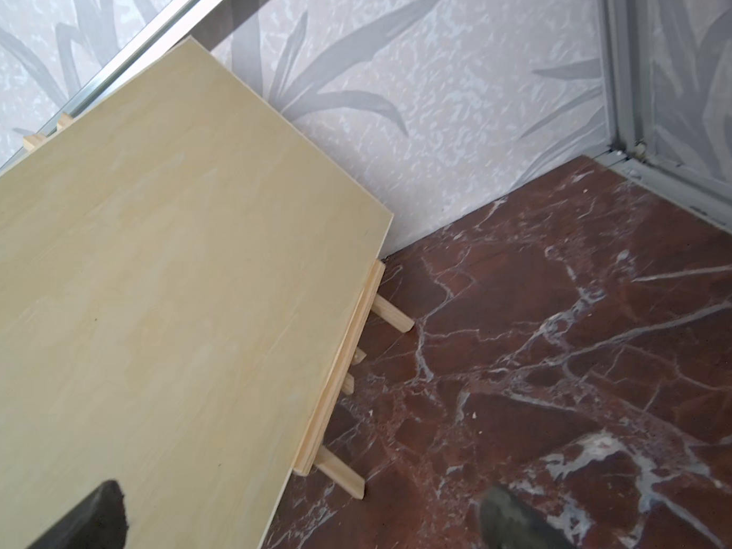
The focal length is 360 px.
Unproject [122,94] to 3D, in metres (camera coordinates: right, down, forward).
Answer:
(-0.219, -0.152, 0.293)

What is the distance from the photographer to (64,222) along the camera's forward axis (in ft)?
0.742

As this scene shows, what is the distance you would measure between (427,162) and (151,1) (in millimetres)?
396

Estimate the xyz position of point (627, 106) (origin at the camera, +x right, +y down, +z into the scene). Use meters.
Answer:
(0.308, -0.188, 0.514)

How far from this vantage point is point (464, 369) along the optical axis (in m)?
0.375

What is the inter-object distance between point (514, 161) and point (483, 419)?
367 mm

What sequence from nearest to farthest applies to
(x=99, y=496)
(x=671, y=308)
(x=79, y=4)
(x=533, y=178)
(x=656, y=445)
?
(x=99, y=496) < (x=656, y=445) < (x=671, y=308) < (x=79, y=4) < (x=533, y=178)

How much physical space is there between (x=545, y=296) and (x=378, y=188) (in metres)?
0.264

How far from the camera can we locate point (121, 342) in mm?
225

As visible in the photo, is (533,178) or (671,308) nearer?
(671,308)

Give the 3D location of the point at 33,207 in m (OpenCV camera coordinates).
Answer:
(-0.237, -0.046, 0.216)

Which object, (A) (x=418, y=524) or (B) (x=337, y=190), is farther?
(B) (x=337, y=190)

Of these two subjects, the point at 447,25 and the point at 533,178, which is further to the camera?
the point at 533,178

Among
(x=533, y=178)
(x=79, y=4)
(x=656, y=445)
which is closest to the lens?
(x=656, y=445)

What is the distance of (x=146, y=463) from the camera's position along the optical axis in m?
0.211

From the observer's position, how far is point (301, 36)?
17.33 inches

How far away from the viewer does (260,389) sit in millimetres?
278

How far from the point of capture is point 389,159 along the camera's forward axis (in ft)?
1.754

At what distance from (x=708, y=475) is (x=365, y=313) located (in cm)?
25.2

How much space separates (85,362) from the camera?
20.7 centimetres

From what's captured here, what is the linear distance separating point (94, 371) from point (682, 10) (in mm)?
610

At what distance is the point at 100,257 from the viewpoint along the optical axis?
0.770 ft

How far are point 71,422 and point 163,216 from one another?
0.159 m
